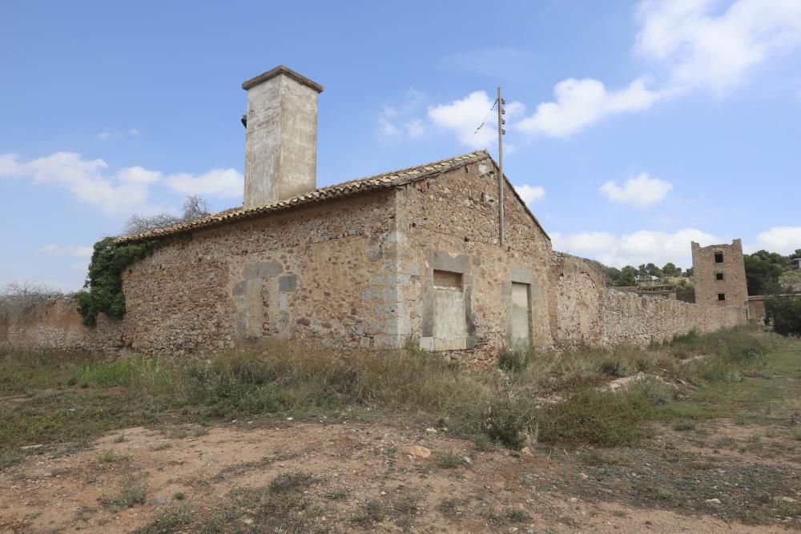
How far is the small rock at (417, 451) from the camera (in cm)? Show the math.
Edge pixels: (404, 449), (431, 453)
Physical size ≈ 25.5 cm
Size in the image = sqrt((431 - 404)^2 + (453 - 449)^2) = 27 px
Focal length ≈ 500 px
Distance = focal length * physical size / size in the image = 500 * 25.5 / 27 = 472.2 cm
